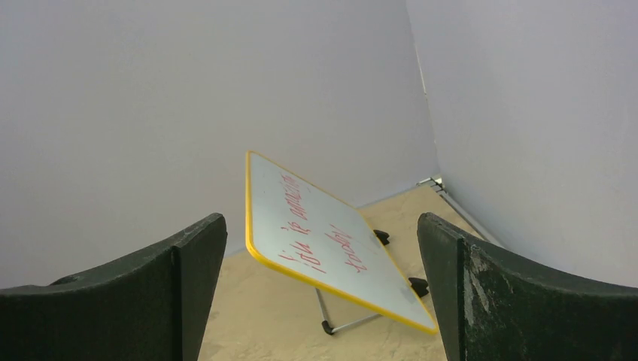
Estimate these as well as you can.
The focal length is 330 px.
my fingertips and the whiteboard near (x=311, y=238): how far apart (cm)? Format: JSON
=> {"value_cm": 27.1}
